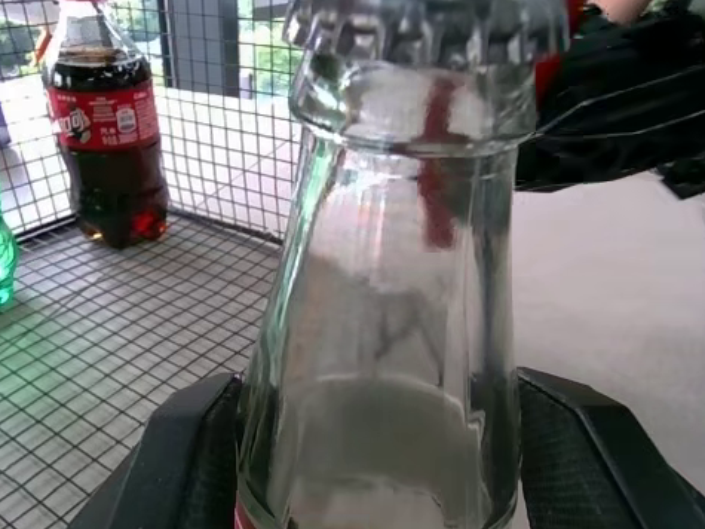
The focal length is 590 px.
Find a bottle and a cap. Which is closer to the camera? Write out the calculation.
Bottle: at (95, 73), depth ≈ 30.9 cm
Cap: at (443, 28), depth ≈ 6.6 cm
Depths: 6.6 < 30.9
Answer: cap
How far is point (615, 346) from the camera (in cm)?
29.3
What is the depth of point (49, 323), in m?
0.306
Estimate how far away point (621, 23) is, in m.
0.146
